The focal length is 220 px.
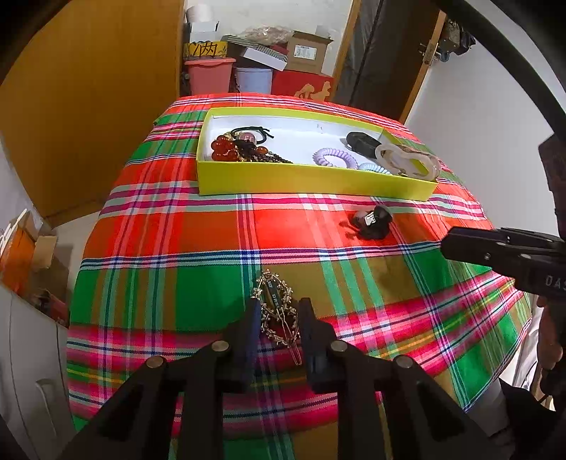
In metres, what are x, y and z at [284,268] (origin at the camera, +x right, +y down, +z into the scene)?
(0.002, 0.015, 0.149)

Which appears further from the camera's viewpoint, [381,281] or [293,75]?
[293,75]

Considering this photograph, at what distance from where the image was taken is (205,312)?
0.122 meters

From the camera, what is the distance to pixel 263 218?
0.174 meters

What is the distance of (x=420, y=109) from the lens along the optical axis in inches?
55.06

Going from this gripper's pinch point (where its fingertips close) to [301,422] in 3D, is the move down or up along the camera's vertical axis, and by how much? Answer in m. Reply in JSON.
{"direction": "down", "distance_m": 0.062}

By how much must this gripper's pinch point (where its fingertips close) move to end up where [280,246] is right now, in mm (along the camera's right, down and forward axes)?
(0, -35, 30)

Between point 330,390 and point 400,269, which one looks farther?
point 400,269

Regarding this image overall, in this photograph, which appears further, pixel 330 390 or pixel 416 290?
pixel 416 290

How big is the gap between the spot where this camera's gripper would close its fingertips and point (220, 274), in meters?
0.043

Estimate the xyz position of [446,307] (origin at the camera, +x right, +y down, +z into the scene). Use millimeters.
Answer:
(149, 54, 148)

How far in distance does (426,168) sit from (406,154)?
0.102 feet

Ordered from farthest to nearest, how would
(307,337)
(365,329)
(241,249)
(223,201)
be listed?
(223,201)
(241,249)
(365,329)
(307,337)

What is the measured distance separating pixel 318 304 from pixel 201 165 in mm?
134

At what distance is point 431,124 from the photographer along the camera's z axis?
4.455 ft

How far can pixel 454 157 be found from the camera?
50.43 inches

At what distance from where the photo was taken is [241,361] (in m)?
0.073

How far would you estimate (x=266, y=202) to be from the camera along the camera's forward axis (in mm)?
185

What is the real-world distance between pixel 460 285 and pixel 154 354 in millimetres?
269

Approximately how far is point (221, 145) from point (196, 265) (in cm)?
11.3

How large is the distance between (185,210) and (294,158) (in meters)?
0.135

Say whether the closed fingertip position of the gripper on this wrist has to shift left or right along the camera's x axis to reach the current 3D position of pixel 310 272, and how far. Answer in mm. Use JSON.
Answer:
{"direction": "right", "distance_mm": 21}

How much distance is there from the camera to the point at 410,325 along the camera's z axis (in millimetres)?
135

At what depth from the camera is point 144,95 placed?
1.543 ft

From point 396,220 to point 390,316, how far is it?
0.109 metres

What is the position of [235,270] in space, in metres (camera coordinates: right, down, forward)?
(-0.030, 0.016, 0.142)

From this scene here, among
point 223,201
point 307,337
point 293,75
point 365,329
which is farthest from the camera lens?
point 293,75
